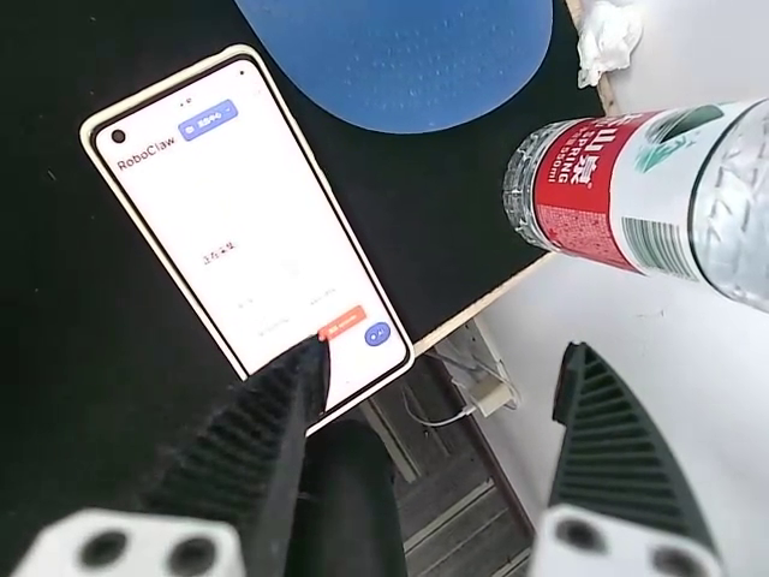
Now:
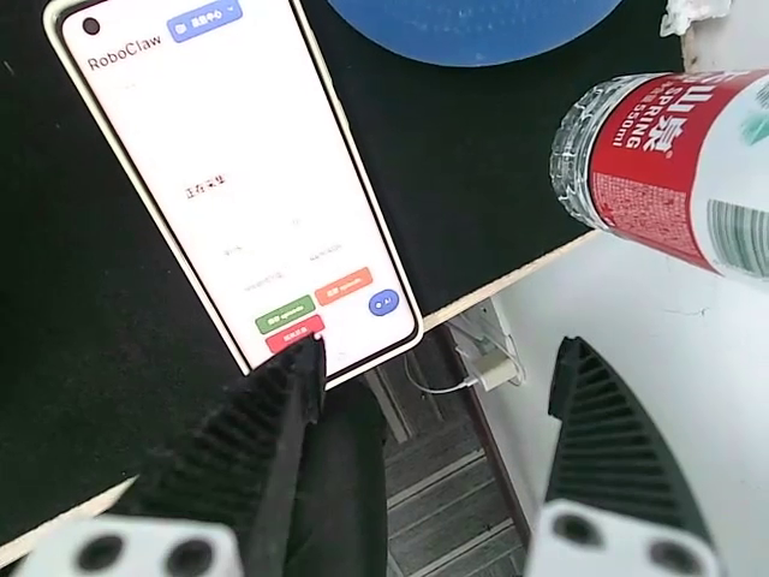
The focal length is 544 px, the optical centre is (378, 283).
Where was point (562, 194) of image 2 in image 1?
[517, 225]
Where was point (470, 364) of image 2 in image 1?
[466, 394]
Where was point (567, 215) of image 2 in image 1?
[525, 242]
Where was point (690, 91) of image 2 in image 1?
[600, 134]
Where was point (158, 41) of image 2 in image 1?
[172, 141]
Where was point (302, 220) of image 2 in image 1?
[301, 271]
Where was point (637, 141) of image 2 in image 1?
[565, 176]
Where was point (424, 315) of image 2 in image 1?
[414, 342]
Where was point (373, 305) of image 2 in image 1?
[368, 338]
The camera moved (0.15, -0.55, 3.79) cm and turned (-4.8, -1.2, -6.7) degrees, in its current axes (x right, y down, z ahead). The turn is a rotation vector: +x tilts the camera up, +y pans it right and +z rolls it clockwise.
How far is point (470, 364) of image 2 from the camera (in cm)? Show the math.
Match in image 1: (466, 394)
Lens distortion: small
Without the rotation = (466, 394) rotated by (4.8, 1.2, 6.7) degrees = (466, 358)
Shift in y = 358 - 364 = -6 px, too small to triangulate
Depth by eye ~ 82.4 cm
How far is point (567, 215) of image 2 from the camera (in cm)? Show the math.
Match in image 1: (525, 242)
Lens distortion: small
Without the rotation = (525, 242) rotated by (4.8, 1.2, 6.7) degrees = (545, 214)
Shift in x = 545 - 567 = -22 px
Pixels from centre = 545 - 378 = 167 px
Depth = (focal length * move right - pixels from centre * move ahead) / shift = (544 * 0.15 - 167 * 3.79) / (-22) = (81.6 - 632.93) / (-22) = -551.33 / (-22) = 25.1 cm
